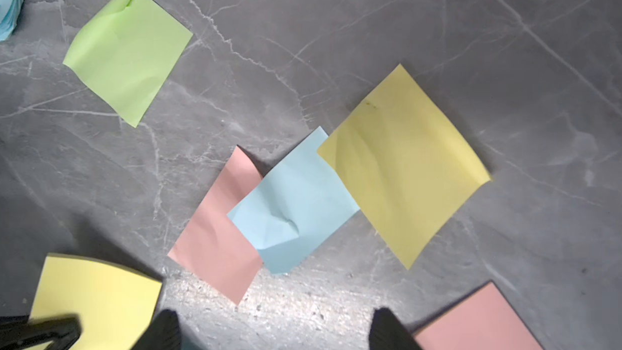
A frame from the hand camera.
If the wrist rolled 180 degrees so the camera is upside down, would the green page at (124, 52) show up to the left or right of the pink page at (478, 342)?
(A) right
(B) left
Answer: A
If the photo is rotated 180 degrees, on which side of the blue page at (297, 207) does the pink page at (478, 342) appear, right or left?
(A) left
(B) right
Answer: A
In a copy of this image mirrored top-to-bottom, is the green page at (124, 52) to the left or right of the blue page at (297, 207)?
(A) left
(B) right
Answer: A
